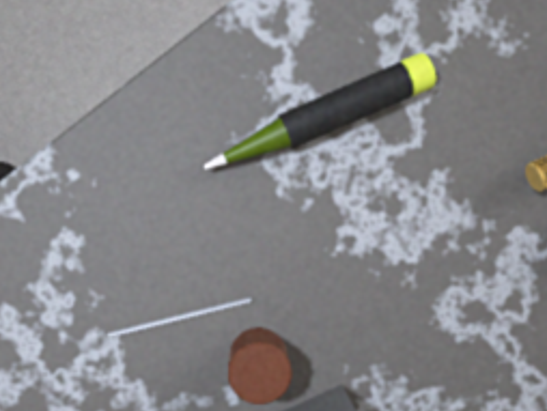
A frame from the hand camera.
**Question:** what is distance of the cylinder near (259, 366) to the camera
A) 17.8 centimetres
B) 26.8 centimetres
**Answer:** B)

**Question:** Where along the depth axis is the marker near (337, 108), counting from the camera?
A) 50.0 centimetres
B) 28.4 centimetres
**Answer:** B)

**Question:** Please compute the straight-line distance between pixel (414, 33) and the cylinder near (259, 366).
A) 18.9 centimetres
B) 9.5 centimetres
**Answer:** A)

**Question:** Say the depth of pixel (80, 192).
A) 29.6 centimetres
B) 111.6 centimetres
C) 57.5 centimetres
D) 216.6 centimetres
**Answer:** A)

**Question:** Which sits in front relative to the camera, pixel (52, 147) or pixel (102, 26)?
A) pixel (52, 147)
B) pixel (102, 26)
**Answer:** A)

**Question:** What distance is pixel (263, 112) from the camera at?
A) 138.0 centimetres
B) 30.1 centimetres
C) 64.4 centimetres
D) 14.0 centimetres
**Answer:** B)

